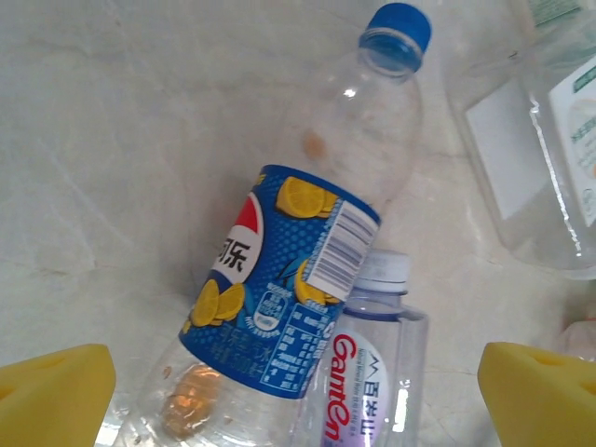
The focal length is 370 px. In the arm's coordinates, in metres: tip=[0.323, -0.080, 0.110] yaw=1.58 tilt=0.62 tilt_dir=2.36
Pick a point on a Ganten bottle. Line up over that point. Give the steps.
Ganten bottle: at (372, 382)
Going straight down, the gripper lands at: (246, 324)
Gap right in the picture ≈ 0.057 m
Gap up in the picture ≈ -0.034 m
Picture right, in the arm's axes = (cos(yaw), sin(yaw)) = (cos(1.58), sin(1.58)) = (-0.009, 1.000)
Picture up, in the arm's axes = (-sin(yaw), cos(yaw)) = (-1.000, -0.009)
Move = gap right * picture right + gap up * picture up = 0.057 * (-0.009, 1.000) + (-0.034) * (-1.000, -0.009) = (0.033, 0.057) m
Goal = tip + move = (0.323, -0.080) + (0.033, 0.057) = (0.356, -0.023) m
Distance to move = sqrt(0.033^2 + 0.057^2) = 0.066 m
Lined up before the move (within 0.02 m)? 0.066 >= 0.02, so no
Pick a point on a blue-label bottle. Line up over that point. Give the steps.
Blue-label bottle: at (289, 307)
Going straight down, the gripper lands at: (246, 324)
Gap right in the picture ≈ 0.014 m
Gap up in the picture ≈ 0.005 m
Picture right, in the arm's axes = (cos(yaw), sin(yaw)) = (cos(1.58), sin(1.58)) = (-0.009, 1.000)
Picture up, in the arm's axes = (-sin(yaw), cos(yaw)) = (-1.000, -0.009)
Move = gap right * picture right + gap up * picture up = 0.014 * (-0.009, 1.000) + 0.005 * (-1.000, -0.009) = (-0.005, 0.014) m
Goal = tip + move = (0.323, -0.080) + (-0.005, 0.014) = (0.318, -0.066) m
Distance to move = sqrt((-0.005)^2 + 0.014^2) = 0.015 m
Lined up before the move (within 0.02 m)? 0.015 < 0.02, so yes
